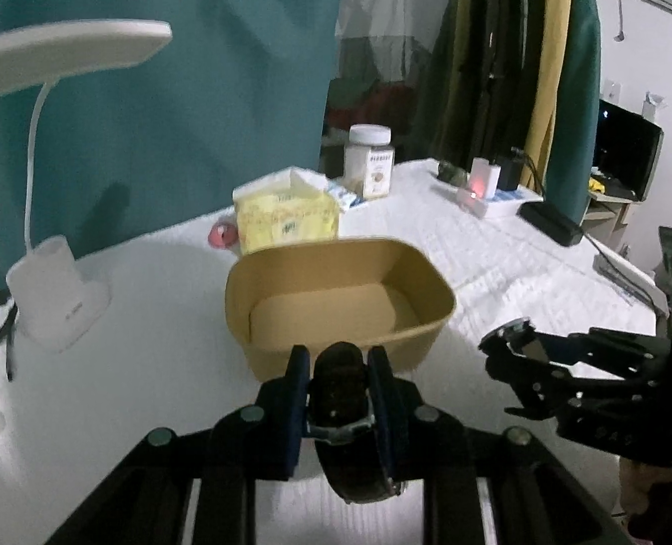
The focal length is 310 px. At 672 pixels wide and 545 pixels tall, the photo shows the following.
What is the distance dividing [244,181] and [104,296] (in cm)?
26.0

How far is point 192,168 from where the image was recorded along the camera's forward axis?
0.369 meters

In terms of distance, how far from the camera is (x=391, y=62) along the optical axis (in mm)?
1125

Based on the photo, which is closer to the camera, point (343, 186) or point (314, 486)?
point (314, 486)

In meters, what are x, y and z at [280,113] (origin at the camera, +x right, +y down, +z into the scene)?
(-0.078, -0.223, 0.384)

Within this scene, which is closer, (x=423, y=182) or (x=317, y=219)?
(x=317, y=219)

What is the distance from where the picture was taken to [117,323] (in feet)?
0.818

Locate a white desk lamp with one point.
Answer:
[54,295]

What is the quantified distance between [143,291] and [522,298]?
16.57 inches

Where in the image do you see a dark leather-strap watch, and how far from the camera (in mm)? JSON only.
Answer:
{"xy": [342, 410], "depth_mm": 97}

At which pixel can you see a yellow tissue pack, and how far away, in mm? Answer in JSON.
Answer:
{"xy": [287, 220], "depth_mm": 337}

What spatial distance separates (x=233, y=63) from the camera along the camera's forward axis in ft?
0.972

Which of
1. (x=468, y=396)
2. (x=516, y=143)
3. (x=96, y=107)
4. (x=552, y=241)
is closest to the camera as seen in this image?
(x=468, y=396)

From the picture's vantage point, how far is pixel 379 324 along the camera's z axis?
0.266 metres

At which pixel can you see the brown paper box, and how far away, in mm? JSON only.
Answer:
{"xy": [339, 285], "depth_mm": 299}

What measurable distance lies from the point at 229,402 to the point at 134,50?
0.262 metres

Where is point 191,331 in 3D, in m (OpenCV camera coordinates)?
(-0.131, 0.054, 0.254)

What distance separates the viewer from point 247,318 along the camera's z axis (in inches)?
10.30

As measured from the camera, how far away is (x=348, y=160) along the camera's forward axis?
47.6cm

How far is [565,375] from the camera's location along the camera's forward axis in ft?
0.402

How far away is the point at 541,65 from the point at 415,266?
105.2cm

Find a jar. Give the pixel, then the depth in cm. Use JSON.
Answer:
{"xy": [369, 160], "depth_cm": 44.1}
